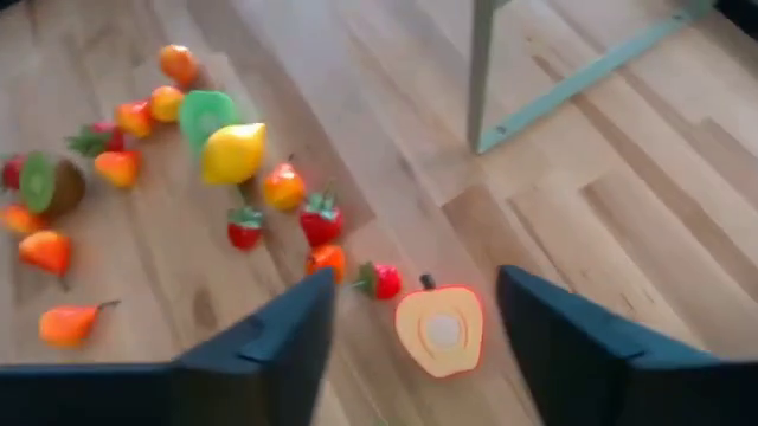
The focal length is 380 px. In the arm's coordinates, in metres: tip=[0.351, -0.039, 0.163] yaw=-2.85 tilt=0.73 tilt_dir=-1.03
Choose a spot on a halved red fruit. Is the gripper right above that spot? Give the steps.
Halved red fruit: pixel (441, 329)
Spot straight below the gripper: (451, 315)
Error right in the picture ≈ -0.008 m
Error up in the picture ≈ -0.008 m
Picture right, in the arm's axes = (cos(yaw), sin(yaw)) = (cos(-2.85), sin(-2.85)) = (-0.958, -0.287)
Picture up, in the arm's axes = (-sin(yaw), cos(yaw)) = (0.287, -0.958)
Move = error right × picture right + error up × picture up = -0.008 × (-0.958, -0.287) + (-0.008) × (0.287, -0.958) = (0.005, 0.010) m
Target = tip + move = (0.351, -0.039) + (0.005, 0.010) = (0.356, -0.029) m
Distance to move = √(0.005² + 0.010²) = 0.011 m
Lined up (within 0.02 m)? 0.011 < 0.02, so yes
